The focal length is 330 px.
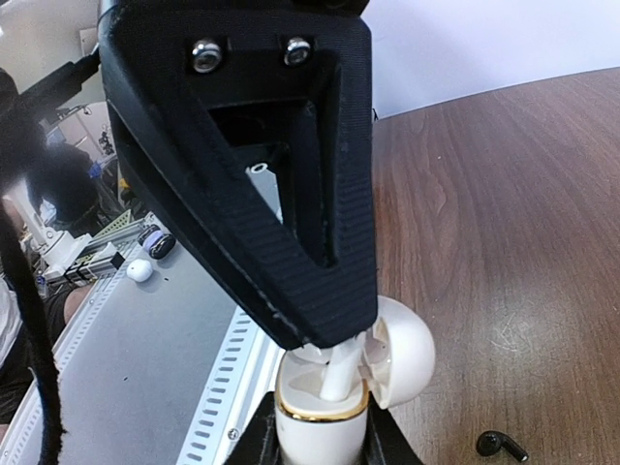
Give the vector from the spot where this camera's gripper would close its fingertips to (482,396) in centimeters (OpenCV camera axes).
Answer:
(10.6, 5.2, 8.0)

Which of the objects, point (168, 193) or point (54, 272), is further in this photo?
point (54, 272)

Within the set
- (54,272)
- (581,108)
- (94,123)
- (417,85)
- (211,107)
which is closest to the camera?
(211,107)

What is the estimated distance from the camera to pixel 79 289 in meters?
0.62

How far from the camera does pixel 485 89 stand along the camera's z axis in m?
0.54

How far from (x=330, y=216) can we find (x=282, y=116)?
0.04 meters

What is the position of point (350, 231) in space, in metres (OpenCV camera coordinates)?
(0.007, 0.000, 0.068)

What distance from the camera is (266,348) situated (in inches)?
11.04

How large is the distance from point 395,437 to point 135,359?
15.06 inches

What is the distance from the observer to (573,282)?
19.5 cm

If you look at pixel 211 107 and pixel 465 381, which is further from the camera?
pixel 465 381

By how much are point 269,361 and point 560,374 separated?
0.23 m

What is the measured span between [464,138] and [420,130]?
8.6 centimetres

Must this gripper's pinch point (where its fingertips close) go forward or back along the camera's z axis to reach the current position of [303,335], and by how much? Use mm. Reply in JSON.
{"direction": "back", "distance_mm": 31}

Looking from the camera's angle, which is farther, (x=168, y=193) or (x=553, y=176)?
(x=553, y=176)

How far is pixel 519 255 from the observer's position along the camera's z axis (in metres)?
0.24

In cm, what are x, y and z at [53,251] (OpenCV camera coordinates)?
(-69.1, 5.5, 67.9)

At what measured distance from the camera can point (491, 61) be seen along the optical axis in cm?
50.4

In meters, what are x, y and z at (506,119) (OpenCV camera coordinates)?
(0.280, -0.162, 0.405)

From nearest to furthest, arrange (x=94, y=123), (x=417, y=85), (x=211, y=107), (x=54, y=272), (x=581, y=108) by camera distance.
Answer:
(x=211, y=107) → (x=581, y=108) → (x=417, y=85) → (x=54, y=272) → (x=94, y=123)

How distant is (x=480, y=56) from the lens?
504 mm

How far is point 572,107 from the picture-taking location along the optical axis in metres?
0.36

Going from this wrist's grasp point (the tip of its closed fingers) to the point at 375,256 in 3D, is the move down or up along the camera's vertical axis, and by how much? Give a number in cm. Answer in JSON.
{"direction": "up", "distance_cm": 4.9}

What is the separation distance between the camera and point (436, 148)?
423 mm

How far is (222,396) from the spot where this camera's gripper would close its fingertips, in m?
0.20

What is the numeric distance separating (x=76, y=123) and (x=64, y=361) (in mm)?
3322
